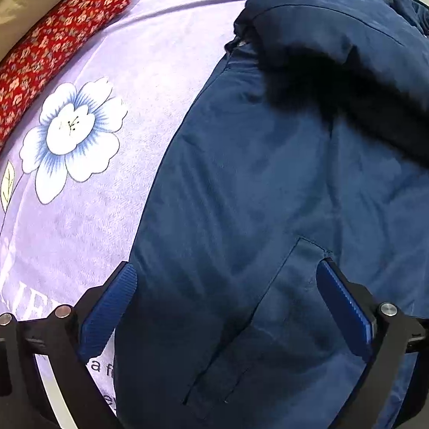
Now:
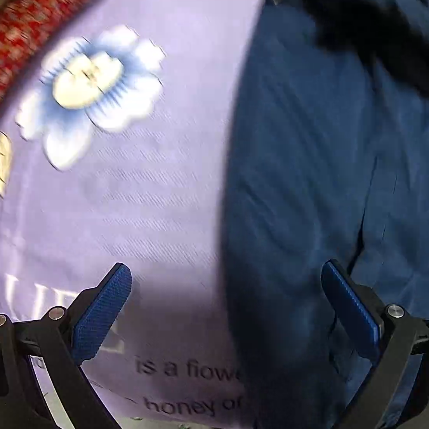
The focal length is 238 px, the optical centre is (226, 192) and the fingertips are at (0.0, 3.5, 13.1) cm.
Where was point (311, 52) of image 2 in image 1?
[255, 112]
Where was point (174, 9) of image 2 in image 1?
[149, 60]
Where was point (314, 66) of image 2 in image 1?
[253, 128]
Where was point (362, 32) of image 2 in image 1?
[331, 83]
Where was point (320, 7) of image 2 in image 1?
[269, 61]
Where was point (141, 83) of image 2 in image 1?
[103, 139]
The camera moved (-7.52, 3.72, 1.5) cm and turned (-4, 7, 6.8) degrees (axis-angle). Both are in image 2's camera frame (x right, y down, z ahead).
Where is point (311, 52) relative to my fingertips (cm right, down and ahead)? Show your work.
In image 1: (255, 112)
Lens distortion: too large to triangulate
Depth: about 15.3 cm
Right of the camera: about 6.6 cm
Down from the camera: about -10.9 cm
From the fingertips = (right, down, depth) - fingertips = (6.6, -10.9, 15.3) - (0.0, 3.5, 13.1) = (6.6, -14.4, 2.2) cm
Between the fingers? no
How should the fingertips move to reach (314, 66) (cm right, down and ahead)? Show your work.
In image 1: (253, 128)
Lens distortion: too large to triangulate
Depth: about 15.1 cm
Right of the camera: about 6.6 cm
Down from the camera: about -9.4 cm
From the fingertips = (right, down, depth) - fingertips = (6.6, -9.4, 15.1) - (0.0, 3.5, 13.1) = (6.6, -12.9, 2.0) cm
Between the fingers? no
